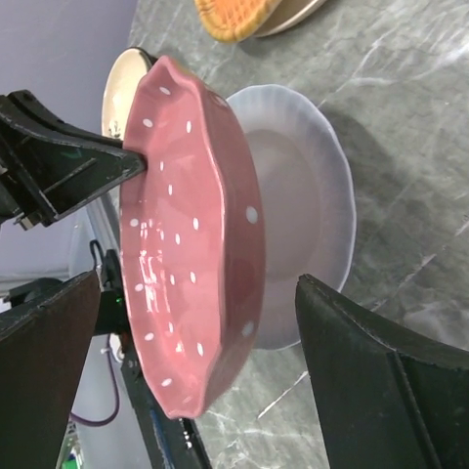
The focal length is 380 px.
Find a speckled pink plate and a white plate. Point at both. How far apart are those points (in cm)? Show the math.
Speckled pink plate: at (191, 212), depth ≈ 19.8 cm
White plate: at (300, 160), depth ≈ 25.6 cm
Difference in the image plane ≈ 7.9 cm
Depth difference = 25.6 − 19.8 = 5.8 cm
Distance = √(difference in the image plane² + depth difference²) = √(7.9² + 5.8²) = 9.8 cm
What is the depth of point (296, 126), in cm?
23.2
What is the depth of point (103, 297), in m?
0.536
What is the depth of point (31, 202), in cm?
29.5
